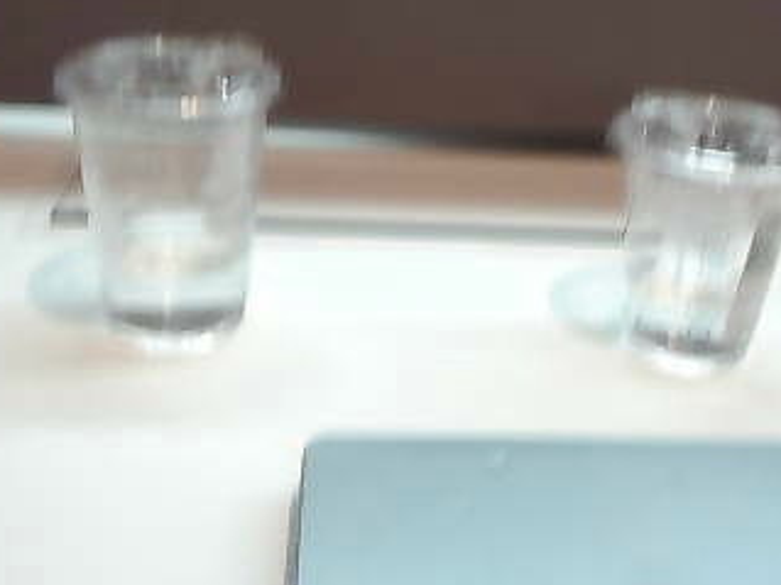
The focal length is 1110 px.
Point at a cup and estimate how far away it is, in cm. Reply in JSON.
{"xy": [170, 108], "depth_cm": 44.9}
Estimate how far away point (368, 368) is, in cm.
49.5
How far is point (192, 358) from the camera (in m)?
0.496
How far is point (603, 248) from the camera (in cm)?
62.6
